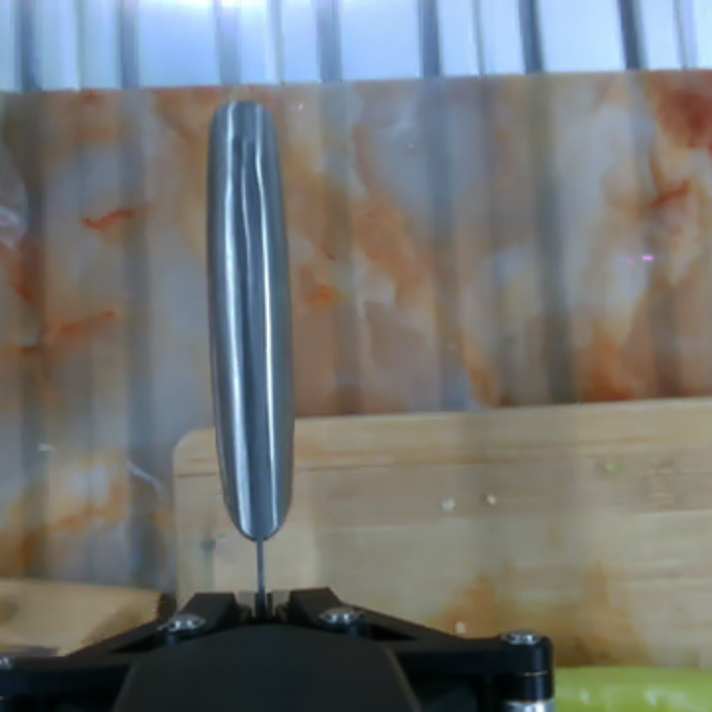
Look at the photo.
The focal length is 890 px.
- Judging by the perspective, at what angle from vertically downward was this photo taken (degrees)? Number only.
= 9
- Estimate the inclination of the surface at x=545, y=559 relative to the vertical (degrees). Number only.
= 89
